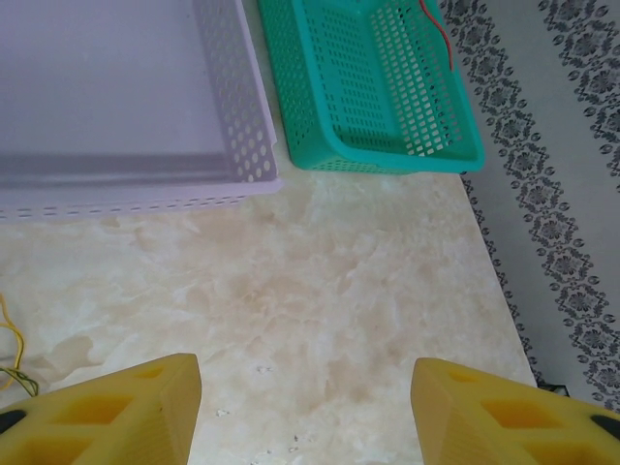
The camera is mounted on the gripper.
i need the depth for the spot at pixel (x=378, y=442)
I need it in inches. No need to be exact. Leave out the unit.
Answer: 16
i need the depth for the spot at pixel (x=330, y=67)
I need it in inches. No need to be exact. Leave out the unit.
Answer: 21
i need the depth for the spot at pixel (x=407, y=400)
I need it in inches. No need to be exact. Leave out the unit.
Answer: 17
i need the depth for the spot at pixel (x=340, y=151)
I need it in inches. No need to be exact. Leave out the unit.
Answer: 13
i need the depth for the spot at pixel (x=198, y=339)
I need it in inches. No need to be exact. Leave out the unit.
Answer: 13
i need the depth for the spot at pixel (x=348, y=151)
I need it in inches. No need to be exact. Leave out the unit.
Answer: 14
